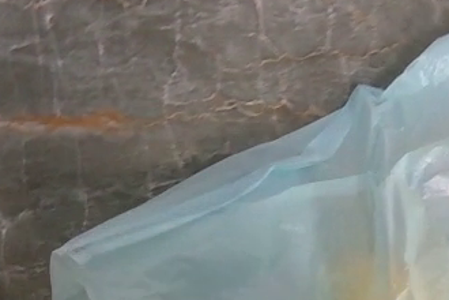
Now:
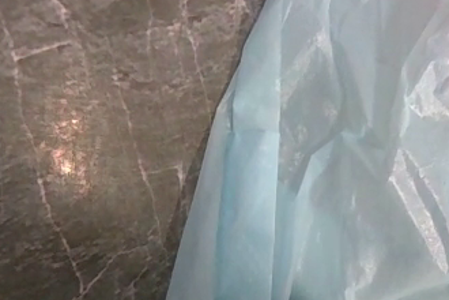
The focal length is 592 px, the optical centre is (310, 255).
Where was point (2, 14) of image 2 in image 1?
[149, 164]
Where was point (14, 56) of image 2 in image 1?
[151, 186]
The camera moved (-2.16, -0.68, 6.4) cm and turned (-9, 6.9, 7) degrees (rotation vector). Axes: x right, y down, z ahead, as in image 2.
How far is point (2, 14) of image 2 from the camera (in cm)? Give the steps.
Match in image 1: (149, 164)
Lens distortion: small
Without the rotation = (149, 164) rotated by (9, -6.9, -7) degrees = (45, 86)
Disparity in y = 86 − 14 = 72 px
Pixels from centre = 86 − 255 = -169 px
Depth = (focal length × move down − pixels from centre × move ahead) / disparity = (592 × (-0.68) − (-169) × 6.4) / 72 = (-402.56 − (-1081.6)) / 72 = 679.04 / 72 = 9.4 cm
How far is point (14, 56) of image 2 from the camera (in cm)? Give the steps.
Match in image 1: (151, 186)
Lens distortion: small
Without the rotation = (151, 186) rotated by (9, -6.9, -7) degrees = (52, 110)
Disparity in y = 110 − 56 = 54 px
Pixels from centre = 110 − 255 = -145 px
Depth = (focal length × move down − pixels from centre × move ahead) / disparity = (592 × (-0.68) − (-145) × 6.4) / 54 = (-402.56 − (-928)) / 54 = 525.44 / 54 = 9.7 cm
